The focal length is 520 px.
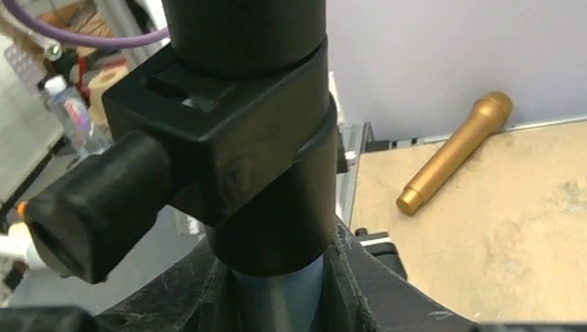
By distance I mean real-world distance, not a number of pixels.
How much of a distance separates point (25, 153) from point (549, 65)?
2.77 meters

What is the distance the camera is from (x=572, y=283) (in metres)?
0.50

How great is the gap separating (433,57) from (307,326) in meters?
0.66

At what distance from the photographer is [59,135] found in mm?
3065

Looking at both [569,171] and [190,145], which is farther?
[569,171]

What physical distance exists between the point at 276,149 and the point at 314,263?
0.04 metres

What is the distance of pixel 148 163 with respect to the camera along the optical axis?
7.0 centimetres

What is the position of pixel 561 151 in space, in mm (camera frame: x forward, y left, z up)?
(640, -330, 19)

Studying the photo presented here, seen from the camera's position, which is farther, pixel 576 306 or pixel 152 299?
pixel 576 306

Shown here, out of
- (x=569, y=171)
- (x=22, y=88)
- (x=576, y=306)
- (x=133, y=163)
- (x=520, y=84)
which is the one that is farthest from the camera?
(x=22, y=88)

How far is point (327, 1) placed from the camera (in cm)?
69.7

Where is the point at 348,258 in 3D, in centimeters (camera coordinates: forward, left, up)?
(10.8, -1.1, -1.9)

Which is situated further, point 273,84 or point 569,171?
point 569,171

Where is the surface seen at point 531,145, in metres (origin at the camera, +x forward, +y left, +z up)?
(0.664, -0.304, 0.027)

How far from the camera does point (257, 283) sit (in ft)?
0.35

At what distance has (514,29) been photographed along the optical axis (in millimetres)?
670

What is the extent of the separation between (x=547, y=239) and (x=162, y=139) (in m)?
0.56

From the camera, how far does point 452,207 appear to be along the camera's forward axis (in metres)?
0.63

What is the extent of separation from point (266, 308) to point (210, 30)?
0.06 metres

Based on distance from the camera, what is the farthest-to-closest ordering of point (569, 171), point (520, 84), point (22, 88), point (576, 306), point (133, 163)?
point (22, 88) > point (520, 84) > point (569, 171) > point (576, 306) > point (133, 163)

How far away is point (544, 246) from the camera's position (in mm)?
539

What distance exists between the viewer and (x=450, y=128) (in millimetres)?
780
